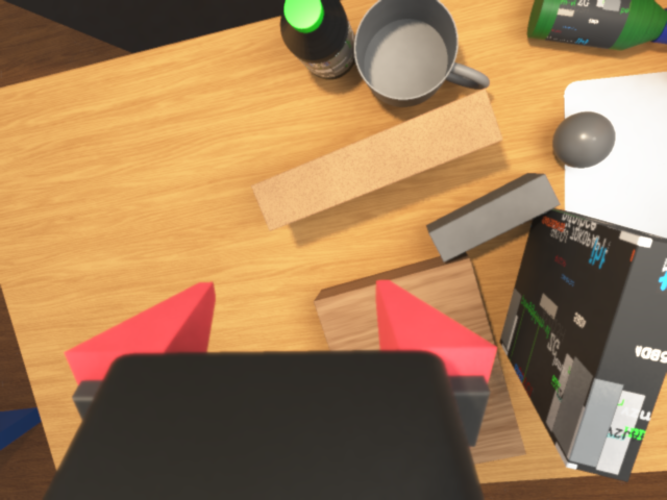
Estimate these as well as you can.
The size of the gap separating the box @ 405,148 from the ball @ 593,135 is 0.06 m.
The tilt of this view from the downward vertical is 13°.
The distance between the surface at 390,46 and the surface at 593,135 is 0.23 m.
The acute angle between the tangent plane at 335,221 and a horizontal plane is 0°.
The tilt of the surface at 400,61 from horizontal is 0°.
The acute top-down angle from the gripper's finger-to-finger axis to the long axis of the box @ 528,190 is 29°.
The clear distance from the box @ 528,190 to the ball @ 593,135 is 0.03 m.
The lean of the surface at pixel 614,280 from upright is 0°.
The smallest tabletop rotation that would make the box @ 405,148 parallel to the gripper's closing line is 21°.
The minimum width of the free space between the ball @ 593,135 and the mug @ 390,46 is 0.08 m.
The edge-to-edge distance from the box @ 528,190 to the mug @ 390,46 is 0.10 m.
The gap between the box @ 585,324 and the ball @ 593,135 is 0.04 m.
